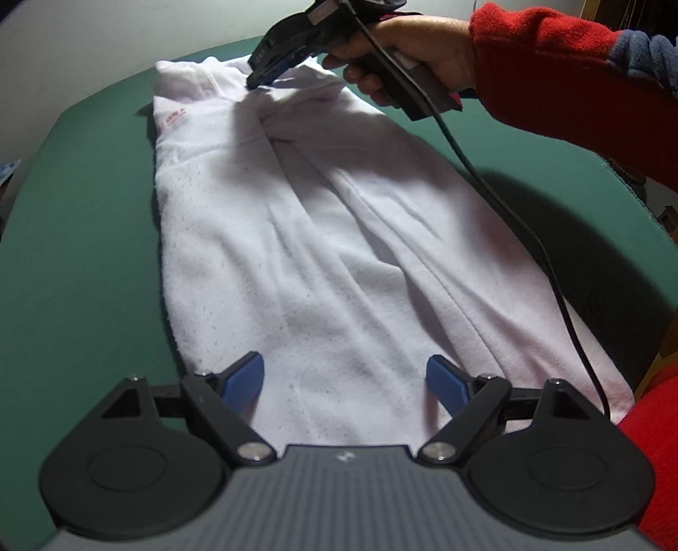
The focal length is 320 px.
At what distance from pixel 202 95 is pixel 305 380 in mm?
335

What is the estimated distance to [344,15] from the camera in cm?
17.0

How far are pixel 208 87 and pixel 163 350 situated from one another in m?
0.300

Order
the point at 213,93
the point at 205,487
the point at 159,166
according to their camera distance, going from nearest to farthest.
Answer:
1. the point at 205,487
2. the point at 159,166
3. the point at 213,93

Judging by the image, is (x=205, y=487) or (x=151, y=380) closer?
(x=205, y=487)

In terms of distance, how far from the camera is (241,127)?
248 mm

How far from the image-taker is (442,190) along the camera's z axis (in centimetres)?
22.3

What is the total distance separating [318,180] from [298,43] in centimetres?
11.9

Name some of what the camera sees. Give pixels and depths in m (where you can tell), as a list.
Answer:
- green table (76,254)
- white shirt (339,237): 0.203 m
- black cable (509,212)
- red sleeve (564,76): 0.139 m

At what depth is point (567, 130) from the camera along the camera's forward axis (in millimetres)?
171

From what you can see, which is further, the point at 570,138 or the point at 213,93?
the point at 213,93

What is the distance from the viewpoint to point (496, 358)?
0.529 ft

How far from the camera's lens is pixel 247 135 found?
0.794 feet

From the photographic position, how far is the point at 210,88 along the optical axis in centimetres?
29.0

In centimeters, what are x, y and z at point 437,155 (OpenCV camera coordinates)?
(7.3, -10.7, 24.2)

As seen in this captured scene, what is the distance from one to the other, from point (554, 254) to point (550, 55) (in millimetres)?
156

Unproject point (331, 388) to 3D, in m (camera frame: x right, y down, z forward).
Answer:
(-0.009, 0.052, 0.153)

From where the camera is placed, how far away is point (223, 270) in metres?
0.174
